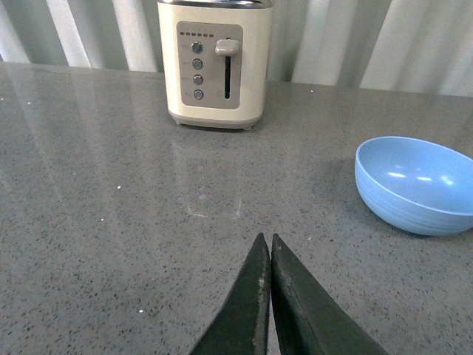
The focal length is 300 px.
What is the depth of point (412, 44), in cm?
61.1
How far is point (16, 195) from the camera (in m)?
0.320
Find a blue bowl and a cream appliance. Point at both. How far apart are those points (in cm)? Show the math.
Blue bowl: at (414, 181), depth ≈ 33.7 cm
Cream appliance: at (214, 40), depth ≈ 36.9 cm
Gap across the image ≈ 29.3 cm
Depth gap = 36.9 − 33.7 = 3.2 cm
Total distance = √(gap across the image² + depth gap²) = √(29.3² + 3.2²) = 29.5 cm
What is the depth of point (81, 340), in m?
0.199
